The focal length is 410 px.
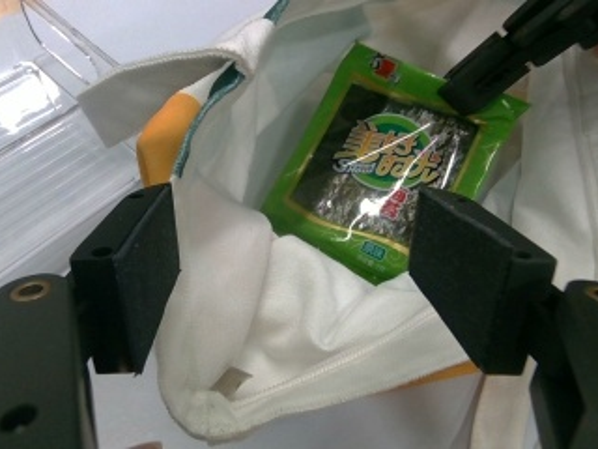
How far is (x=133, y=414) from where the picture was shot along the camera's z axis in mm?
189

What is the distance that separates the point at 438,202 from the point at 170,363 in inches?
3.19

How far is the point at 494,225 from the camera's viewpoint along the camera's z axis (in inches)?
3.47

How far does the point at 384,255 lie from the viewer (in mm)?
225

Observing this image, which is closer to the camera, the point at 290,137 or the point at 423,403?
the point at 423,403

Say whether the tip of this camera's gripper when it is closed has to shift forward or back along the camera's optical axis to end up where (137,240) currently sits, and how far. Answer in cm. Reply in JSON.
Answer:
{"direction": "back", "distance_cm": 3.4}

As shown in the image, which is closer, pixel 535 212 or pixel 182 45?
pixel 535 212

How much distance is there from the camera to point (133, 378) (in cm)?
19.7

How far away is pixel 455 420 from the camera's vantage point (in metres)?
0.210

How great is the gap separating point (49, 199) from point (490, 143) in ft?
0.881

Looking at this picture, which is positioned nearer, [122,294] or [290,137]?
[122,294]

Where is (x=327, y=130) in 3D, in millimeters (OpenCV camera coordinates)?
(17, -58, 251)

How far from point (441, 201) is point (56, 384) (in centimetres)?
8.8

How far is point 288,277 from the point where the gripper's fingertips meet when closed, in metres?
0.075

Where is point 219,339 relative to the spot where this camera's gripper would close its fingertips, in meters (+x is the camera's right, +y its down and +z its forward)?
(-0.030, 0.040, 0.033)

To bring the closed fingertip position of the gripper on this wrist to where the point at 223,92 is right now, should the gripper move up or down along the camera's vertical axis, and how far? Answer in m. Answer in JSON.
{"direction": "up", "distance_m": 0.044}

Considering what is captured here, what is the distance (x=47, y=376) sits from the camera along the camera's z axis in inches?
2.01

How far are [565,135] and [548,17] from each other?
0.070 m

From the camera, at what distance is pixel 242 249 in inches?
6.56

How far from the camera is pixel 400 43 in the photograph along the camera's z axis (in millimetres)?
292

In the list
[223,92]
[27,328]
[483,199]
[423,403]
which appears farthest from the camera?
[483,199]

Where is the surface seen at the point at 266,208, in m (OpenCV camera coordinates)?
(-0.019, -0.009, 0.235)

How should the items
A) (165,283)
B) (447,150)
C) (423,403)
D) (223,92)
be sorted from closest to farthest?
(165,283) < (223,92) < (423,403) < (447,150)

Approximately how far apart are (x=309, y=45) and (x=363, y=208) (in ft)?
0.329

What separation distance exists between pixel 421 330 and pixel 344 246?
0.088m

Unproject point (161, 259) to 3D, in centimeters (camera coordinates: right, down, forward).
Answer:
(-3.2, 0.8, 9.2)

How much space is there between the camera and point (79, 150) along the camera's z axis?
0.868 ft
